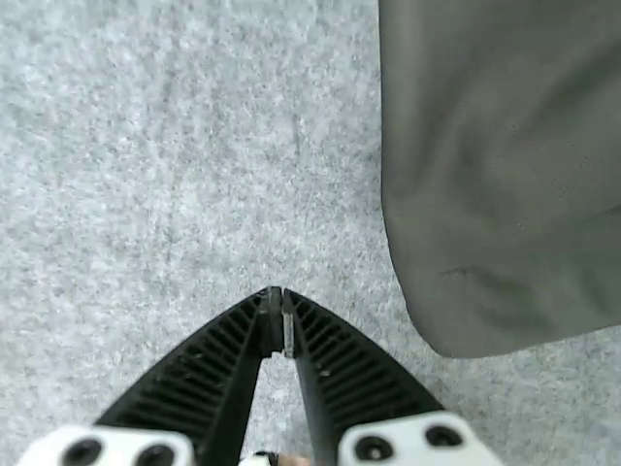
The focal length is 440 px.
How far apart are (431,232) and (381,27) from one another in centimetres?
7.3

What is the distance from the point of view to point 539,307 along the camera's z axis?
0.15m

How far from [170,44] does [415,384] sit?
0.13m

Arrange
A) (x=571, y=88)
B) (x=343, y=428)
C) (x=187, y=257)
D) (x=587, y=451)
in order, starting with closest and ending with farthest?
(x=343, y=428), (x=571, y=88), (x=187, y=257), (x=587, y=451)

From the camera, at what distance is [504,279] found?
15.6 centimetres

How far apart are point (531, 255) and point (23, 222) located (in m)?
0.19

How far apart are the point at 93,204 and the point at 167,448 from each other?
0.12 meters

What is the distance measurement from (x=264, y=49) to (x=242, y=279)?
8.8cm

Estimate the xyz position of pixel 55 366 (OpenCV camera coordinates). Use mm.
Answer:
(-110, 62, 199)

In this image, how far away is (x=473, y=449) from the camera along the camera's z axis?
0.236ft

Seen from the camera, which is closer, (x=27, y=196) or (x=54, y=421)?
(x=27, y=196)

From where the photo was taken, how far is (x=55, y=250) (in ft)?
0.58

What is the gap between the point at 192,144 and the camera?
0.16 metres

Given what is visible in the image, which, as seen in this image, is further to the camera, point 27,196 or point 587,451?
point 587,451

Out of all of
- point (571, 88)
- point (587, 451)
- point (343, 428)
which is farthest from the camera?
point (587, 451)

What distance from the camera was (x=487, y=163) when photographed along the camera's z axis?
0.16 metres

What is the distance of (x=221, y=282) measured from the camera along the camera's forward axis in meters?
0.18

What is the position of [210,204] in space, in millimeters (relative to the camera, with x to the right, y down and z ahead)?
(-35, -9, 169)

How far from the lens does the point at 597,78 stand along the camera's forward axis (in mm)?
146

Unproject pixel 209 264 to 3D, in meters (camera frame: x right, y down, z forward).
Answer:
(-0.037, 0.015, 0.179)

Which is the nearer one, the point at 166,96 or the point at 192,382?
the point at 192,382

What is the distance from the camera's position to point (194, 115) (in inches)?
6.19

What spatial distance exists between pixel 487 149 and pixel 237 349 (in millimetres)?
111
